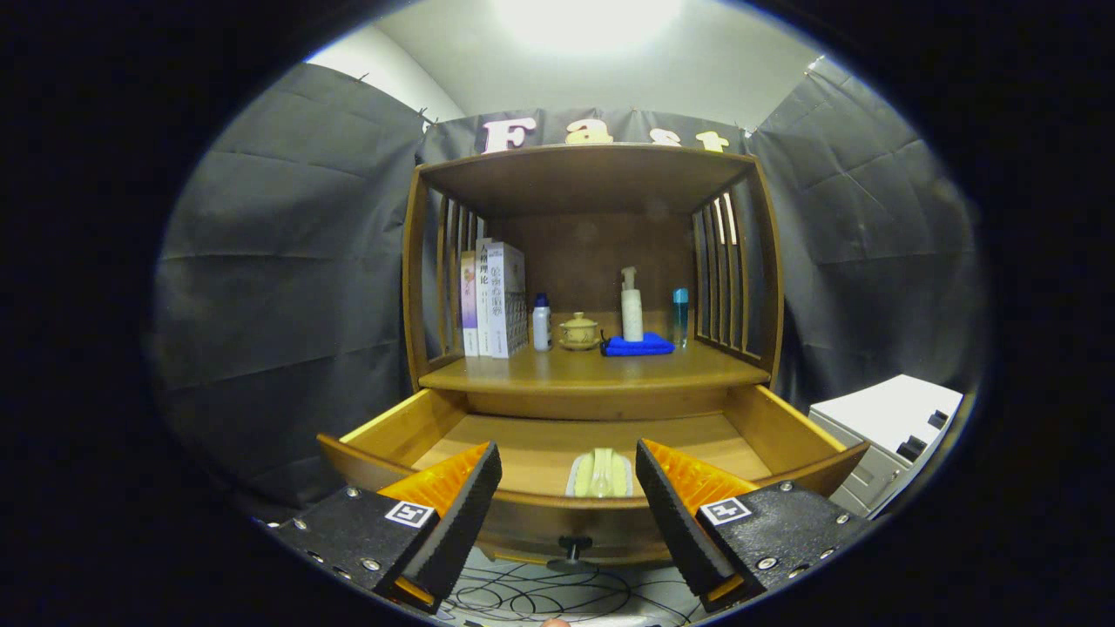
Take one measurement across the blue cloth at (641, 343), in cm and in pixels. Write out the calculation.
Actual span ≈ 13.6 cm
Edge pixels: (601, 346), (670, 342)
Apparent span = √((670 − 601)² + (346 − 342)²) = 69 px
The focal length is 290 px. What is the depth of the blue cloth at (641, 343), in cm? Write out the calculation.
Depth = focal length × actual span / apparent span = 290 × 13.6 / 69 = 57.2 cm
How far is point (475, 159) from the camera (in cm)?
34.7
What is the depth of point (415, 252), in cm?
37.5
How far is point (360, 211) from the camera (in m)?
0.785
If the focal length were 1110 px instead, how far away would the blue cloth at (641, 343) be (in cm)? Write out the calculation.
Depth = focal length × actual span / apparent span = 1110 × 13.6 / 69 = 218.8 cm
